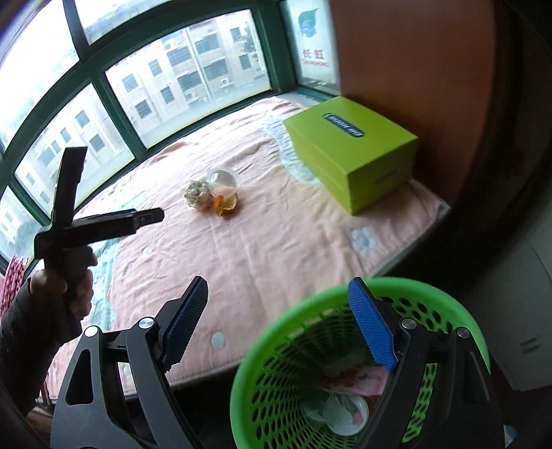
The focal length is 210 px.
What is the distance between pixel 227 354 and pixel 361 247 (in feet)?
0.746

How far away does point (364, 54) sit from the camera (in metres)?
0.255

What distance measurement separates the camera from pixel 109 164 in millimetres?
626

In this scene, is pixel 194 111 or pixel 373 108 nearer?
pixel 373 108

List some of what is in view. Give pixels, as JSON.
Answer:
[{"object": "green mesh basket", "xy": [345, 376]}]

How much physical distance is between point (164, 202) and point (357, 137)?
1.413 feet

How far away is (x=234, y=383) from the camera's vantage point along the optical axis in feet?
0.553

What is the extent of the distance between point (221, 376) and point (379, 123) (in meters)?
0.432

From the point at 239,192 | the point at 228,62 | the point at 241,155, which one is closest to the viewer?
the point at 239,192

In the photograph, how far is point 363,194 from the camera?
285 millimetres

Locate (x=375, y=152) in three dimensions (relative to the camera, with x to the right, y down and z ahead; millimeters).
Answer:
(130, -94, 251)

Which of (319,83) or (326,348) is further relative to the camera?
(319,83)

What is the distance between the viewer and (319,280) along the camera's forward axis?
26.2cm

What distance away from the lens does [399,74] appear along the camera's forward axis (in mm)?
226

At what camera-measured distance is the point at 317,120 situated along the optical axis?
0.339 meters

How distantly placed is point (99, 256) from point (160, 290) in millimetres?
287

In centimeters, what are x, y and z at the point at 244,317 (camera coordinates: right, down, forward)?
(-4.3, 12.2, 25.3)

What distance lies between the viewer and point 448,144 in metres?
0.221
